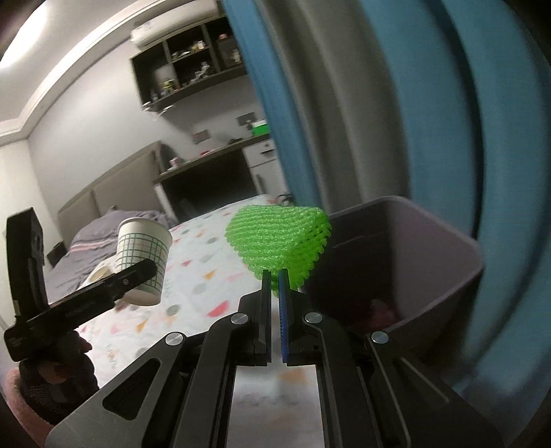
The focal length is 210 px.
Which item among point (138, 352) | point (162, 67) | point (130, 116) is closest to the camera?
point (138, 352)

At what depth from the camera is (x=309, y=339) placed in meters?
0.073

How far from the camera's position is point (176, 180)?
64.02 inches

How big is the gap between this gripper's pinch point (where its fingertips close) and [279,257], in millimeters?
17

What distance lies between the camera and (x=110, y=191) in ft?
5.338

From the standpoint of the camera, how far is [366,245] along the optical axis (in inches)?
15.10

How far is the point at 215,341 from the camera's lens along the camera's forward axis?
0.217 feet

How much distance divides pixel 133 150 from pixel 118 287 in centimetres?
220.7

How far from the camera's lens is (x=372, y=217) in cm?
36.5

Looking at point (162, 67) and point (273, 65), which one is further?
point (162, 67)

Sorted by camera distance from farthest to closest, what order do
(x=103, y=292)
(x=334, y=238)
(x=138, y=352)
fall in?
(x=334, y=238) > (x=138, y=352) > (x=103, y=292)

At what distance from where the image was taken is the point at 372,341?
65 mm

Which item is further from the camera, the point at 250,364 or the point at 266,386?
the point at 266,386

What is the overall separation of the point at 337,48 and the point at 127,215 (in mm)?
1919

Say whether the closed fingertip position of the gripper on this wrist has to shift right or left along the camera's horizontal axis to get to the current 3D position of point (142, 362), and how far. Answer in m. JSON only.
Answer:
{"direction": "left", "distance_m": 0.047}

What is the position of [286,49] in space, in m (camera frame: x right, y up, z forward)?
(0.026, 0.378, 0.339)

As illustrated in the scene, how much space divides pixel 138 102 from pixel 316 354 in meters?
2.355

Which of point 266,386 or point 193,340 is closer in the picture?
point 193,340

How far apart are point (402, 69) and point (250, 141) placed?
1.282m

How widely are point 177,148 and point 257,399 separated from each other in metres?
2.107

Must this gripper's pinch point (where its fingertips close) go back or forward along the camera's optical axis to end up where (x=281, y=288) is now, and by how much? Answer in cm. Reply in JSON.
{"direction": "back", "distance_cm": 2.5}

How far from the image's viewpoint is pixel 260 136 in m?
1.362

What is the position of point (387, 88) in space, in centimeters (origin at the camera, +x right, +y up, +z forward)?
(18.4, 22.2, 25.6)

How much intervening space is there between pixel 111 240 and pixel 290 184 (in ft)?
4.887

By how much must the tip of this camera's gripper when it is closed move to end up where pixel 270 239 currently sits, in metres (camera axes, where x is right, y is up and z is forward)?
(-0.004, 0.027, 0.016)

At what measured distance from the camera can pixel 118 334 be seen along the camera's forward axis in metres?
0.280

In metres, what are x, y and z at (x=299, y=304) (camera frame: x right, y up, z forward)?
(0.012, -0.037, 0.094)
